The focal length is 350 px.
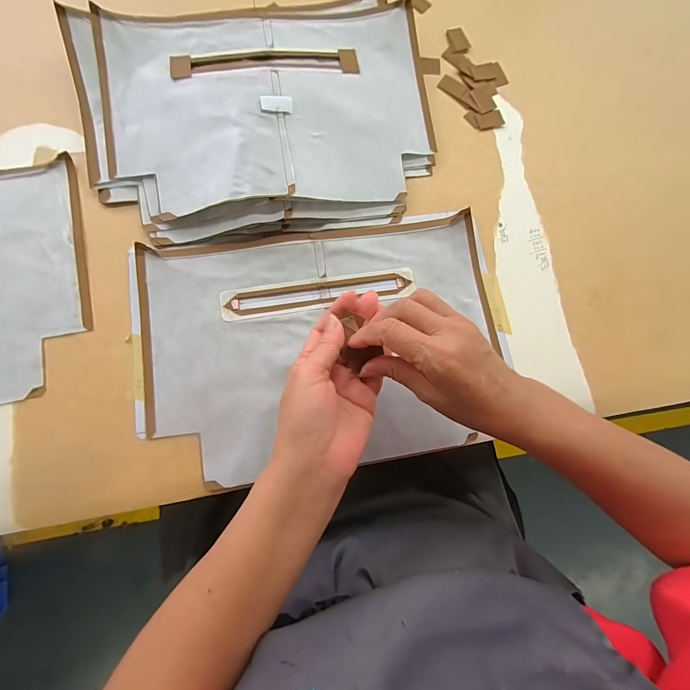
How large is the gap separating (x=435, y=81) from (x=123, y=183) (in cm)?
37.2

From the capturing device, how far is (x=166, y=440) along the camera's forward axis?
0.32 metres

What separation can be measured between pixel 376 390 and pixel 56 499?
0.29m

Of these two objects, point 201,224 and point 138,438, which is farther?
point 201,224

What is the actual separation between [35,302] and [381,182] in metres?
0.36

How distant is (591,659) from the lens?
7.35 inches

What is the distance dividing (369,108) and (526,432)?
0.37m

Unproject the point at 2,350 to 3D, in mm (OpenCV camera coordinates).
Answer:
(-318, 5, 322)

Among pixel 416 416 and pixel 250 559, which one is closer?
pixel 250 559

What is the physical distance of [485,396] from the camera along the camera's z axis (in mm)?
241

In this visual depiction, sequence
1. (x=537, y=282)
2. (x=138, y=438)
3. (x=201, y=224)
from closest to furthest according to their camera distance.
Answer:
(x=138, y=438), (x=201, y=224), (x=537, y=282)

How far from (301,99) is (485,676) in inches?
19.10

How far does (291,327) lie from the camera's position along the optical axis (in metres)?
0.35

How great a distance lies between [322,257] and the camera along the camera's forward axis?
36.4 cm

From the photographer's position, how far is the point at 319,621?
8.71 inches

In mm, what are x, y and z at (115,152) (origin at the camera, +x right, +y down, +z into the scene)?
(-238, -200, 359)

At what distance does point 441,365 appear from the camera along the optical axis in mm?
234

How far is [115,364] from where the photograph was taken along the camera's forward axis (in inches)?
13.07

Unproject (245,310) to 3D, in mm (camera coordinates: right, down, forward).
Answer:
(-101, -35, 351)

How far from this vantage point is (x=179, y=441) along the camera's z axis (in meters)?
0.32

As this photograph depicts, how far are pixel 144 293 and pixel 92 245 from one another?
0.07m

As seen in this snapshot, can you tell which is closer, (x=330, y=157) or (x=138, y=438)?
(x=138, y=438)

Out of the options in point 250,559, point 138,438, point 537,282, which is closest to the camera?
point 250,559
